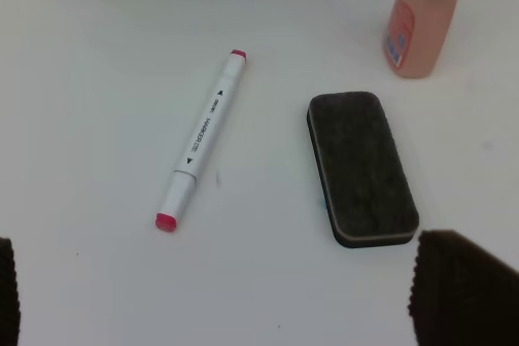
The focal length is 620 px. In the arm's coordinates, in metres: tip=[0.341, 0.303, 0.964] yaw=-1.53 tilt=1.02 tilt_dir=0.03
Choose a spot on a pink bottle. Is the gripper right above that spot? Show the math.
Pink bottle: pixel (422, 9)
Where the gripper would land: below the image
Gap right in the image ≈ 0.157 m
Gap up in the image ≈ 0.253 m
Image right, in the arm's axes = (cos(yaw), sin(yaw)) = (cos(-1.53), sin(-1.53)) = (0.041, -0.999)
Image up, in the arm's axes = (-sin(yaw), cos(yaw)) = (0.999, 0.041)
Move = gap right · image right + gap up · image up = 0.157 · (0.041, -0.999) + 0.253 · (0.999, 0.041) = (0.259, -0.146) m
New position = tip + move = (0.341, 0.303) + (0.259, -0.146) = (0.600, 0.157) m
Distance to move = √(0.259² + (-0.146)²) = 0.297 m
Lined up (within 0.02 m)? 0.297 ≥ 0.02, so no
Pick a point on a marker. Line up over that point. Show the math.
Marker: pixel (200, 139)
Where the gripper would land: below the image
Gap right in the image ≈ 0.006 m
Gap up in the image ≈ 0.191 m
Image right, in the arm's axes = (cos(yaw), sin(yaw)) = (cos(-1.53), sin(-1.53)) = (0.041, -0.999)
Image up, in the arm's axes = (-sin(yaw), cos(yaw)) = (0.999, 0.041)
Move = gap right · image right + gap up · image up = 0.006 · (0.041, -0.999) + 0.191 · (0.999, 0.041) = (0.191, 0.002) m
New position = tip + move = (0.341, 0.303) + (0.191, 0.002) = (0.532, 0.305) m
Distance to move = √(0.191² + 0.002²) = 0.191 m
Lined up before moving (within 0.02 m)? 0.191 ≥ 0.02, so no
